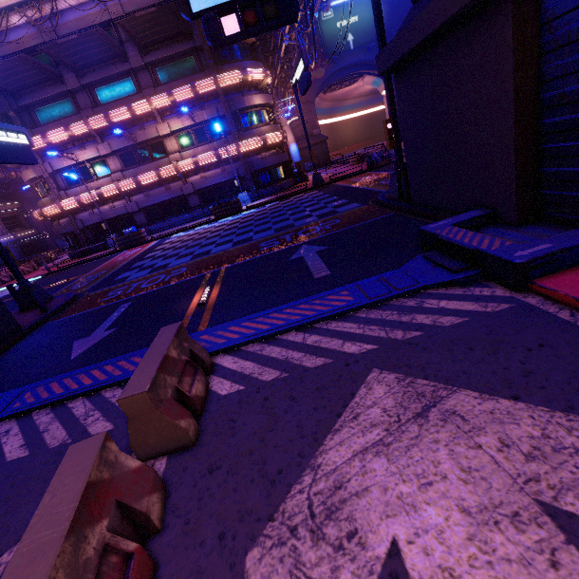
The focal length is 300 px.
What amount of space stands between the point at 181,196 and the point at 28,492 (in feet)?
85.1

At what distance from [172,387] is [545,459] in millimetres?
3311

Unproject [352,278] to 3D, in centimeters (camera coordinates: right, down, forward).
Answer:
(122, -21, 590)

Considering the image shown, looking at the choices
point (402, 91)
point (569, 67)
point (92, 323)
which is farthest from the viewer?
point (92, 323)

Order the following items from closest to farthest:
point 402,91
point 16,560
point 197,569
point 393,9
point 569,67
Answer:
point 16,560, point 197,569, point 569,67, point 402,91, point 393,9

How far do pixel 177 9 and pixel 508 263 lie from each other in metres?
24.7

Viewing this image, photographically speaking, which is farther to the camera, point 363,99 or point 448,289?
point 363,99

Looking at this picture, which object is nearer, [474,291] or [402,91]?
[474,291]

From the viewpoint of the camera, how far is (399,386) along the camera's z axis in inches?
123

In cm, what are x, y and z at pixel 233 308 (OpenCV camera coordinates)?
(-117, 40, 626)

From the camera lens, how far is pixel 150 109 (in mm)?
22670

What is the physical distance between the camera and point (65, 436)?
3.99 metres

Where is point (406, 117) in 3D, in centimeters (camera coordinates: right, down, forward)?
(298, -439, 775)

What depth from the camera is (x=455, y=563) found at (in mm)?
1810

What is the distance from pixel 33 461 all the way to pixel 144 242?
21282mm

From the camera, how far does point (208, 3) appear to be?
7.96 meters

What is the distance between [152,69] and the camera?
2269 centimetres

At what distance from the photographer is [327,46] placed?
40.4 meters

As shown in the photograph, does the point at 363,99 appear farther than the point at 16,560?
Yes

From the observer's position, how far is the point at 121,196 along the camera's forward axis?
2498 centimetres

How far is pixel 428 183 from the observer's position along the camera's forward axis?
7732 mm

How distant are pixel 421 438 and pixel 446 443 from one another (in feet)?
0.60

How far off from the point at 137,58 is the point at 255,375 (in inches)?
1084
